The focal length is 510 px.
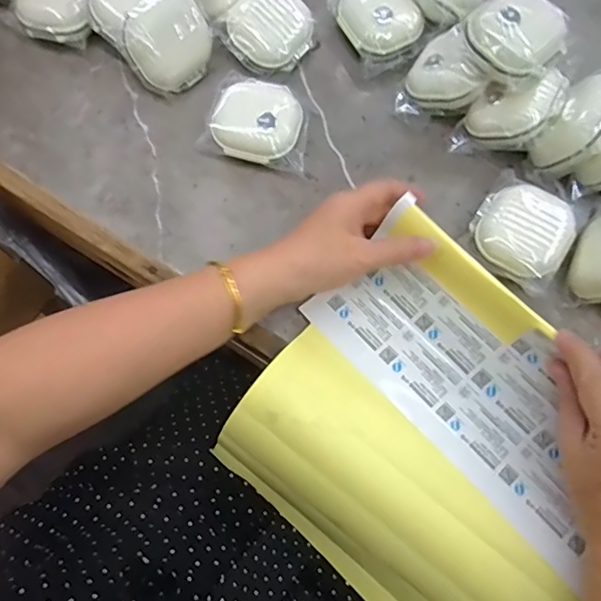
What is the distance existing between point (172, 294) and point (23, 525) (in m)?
0.245

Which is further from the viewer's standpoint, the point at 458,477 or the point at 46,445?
the point at 458,477

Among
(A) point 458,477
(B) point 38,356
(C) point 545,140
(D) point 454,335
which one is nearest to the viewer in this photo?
(B) point 38,356

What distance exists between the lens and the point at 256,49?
0.466 metres

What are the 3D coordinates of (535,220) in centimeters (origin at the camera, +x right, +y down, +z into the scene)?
(18.4, -6.2, 41.5)

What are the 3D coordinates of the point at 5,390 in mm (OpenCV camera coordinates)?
(-170, 52, 286)

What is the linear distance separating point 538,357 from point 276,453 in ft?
0.660

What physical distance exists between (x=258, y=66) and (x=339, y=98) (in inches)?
3.21

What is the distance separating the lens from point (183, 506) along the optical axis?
424 millimetres

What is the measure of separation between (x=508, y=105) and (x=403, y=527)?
352mm

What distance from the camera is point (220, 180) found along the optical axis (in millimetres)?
465

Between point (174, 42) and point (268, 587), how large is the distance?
17.87 inches

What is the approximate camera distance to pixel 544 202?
1.375 ft

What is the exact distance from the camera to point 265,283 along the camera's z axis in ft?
1.166

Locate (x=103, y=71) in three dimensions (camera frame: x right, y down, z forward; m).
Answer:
(-0.191, -0.221, 0.497)

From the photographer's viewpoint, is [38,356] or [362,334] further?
[362,334]

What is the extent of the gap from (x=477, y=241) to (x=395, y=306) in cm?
8.5

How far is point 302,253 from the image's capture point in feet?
1.175

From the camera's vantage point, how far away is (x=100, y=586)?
11.91 inches

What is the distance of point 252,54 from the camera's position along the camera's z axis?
46.8cm

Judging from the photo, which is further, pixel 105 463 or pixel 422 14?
pixel 422 14

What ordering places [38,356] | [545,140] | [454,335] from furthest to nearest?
[545,140] > [454,335] > [38,356]

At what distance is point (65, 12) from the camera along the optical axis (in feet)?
1.548
